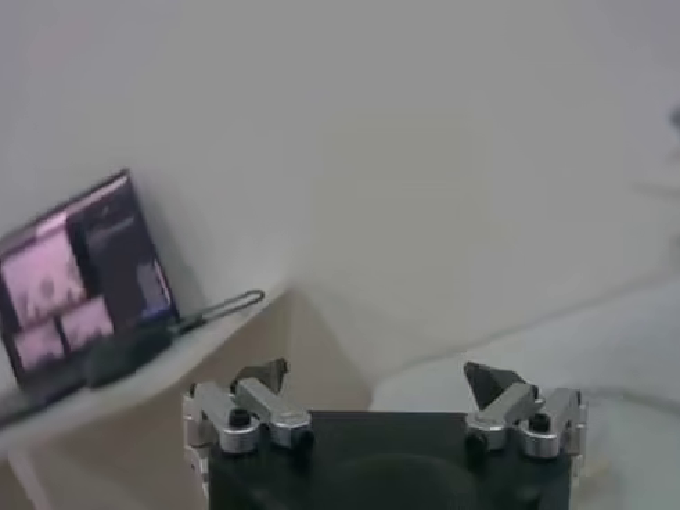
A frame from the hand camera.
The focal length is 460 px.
In this photo, of the surface at column 57, row 474 and the surface at column 504, row 234, the one closer to the camera is the surface at column 504, row 234.
The surface at column 370, row 85 and the surface at column 391, row 97 sit about 0.034m from each other.
The distance from the surface at column 395, row 345 to the surface at column 504, row 234 is 0.226m.
In camera coordinates, the surface at column 370, row 85 has a depth of 0.633m.
From the viewpoint of this photo, the surface at column 395, row 345 is 0.682m away.
In camera coordinates, the surface at column 657, row 53 has a depth of 0.540m.
In camera coordinates, the surface at column 391, row 97 has a depth of 0.628m.
